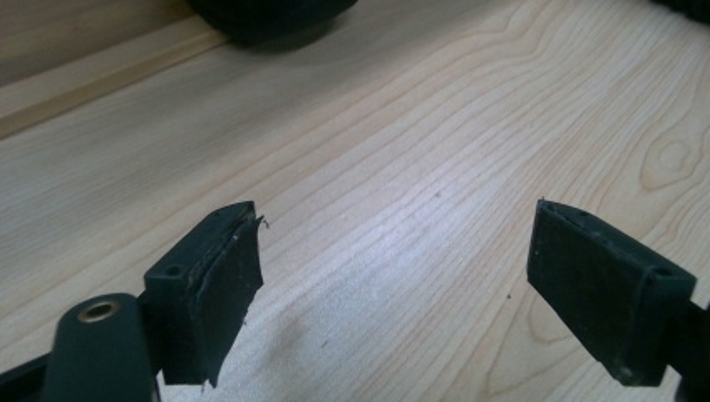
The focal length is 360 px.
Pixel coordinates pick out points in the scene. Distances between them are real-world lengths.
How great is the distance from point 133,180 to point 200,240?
11.1 cm

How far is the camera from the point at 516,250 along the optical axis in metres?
0.153

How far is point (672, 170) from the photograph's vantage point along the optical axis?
0.587 ft

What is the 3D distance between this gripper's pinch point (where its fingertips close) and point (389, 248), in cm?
3.9

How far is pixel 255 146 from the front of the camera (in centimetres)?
17.4

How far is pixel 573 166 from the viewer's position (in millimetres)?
177

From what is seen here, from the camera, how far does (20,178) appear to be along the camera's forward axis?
0.158 meters

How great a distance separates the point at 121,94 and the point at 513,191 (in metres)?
0.201

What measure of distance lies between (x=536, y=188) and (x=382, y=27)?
0.135 meters

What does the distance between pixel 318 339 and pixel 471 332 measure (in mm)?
56

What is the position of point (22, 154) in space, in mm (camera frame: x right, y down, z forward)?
(-151, -21, 164)

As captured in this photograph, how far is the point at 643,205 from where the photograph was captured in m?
0.168

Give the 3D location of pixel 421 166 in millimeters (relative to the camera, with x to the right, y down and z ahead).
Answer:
(31, -16, 173)

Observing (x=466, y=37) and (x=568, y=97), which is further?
(x=466, y=37)

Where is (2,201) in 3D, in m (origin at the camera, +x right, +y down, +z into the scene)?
(-0.149, 0.000, 0.152)

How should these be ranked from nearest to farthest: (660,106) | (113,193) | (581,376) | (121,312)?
1. (121,312)
2. (581,376)
3. (113,193)
4. (660,106)

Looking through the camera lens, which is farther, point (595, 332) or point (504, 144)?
point (504, 144)

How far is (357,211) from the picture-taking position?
0.158m

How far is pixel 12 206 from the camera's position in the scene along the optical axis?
0.151 meters

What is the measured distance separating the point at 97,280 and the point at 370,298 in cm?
10.5

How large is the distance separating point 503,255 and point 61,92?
0.217 m

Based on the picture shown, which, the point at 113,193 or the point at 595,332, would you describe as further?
the point at 113,193

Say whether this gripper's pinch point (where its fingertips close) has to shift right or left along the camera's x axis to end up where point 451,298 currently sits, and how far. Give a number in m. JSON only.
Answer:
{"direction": "right", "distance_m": 0.028}

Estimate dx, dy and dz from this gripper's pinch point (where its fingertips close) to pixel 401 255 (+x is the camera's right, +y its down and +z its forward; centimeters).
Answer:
(0.9, 1.5, 3.6)

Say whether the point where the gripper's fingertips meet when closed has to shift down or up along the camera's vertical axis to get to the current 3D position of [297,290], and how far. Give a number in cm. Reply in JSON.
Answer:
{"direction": "down", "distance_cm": 2.7}

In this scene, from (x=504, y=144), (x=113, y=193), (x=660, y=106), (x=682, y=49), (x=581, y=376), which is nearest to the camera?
(x=581, y=376)

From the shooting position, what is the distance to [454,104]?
195mm
